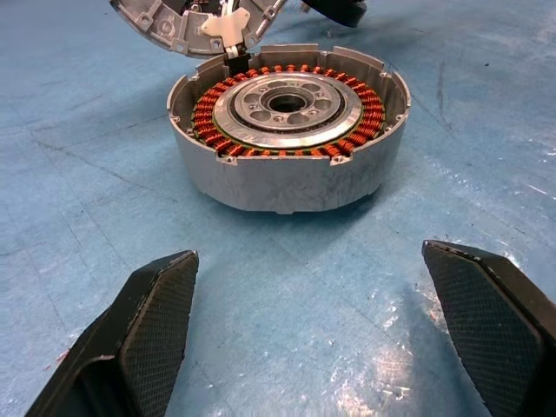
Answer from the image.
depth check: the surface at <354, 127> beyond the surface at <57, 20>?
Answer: no
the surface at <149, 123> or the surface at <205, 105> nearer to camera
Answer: the surface at <205, 105>
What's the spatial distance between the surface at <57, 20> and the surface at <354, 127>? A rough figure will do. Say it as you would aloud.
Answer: thirty-two centimetres
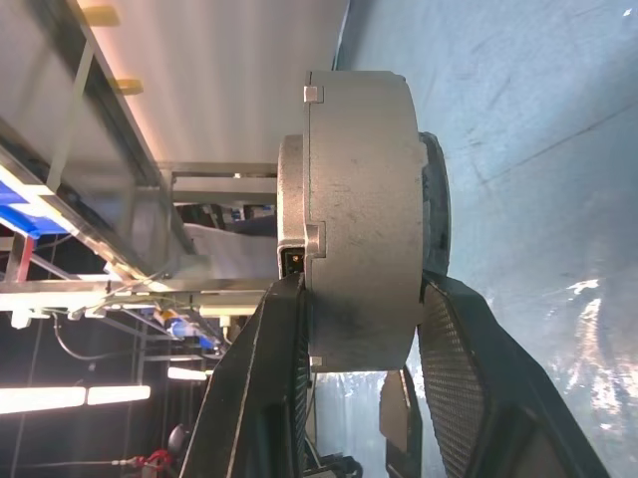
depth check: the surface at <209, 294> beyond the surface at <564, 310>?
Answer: yes
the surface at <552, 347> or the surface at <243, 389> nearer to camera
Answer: the surface at <243, 389>
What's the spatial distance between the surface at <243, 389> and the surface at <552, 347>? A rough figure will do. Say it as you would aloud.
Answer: fifteen centimetres
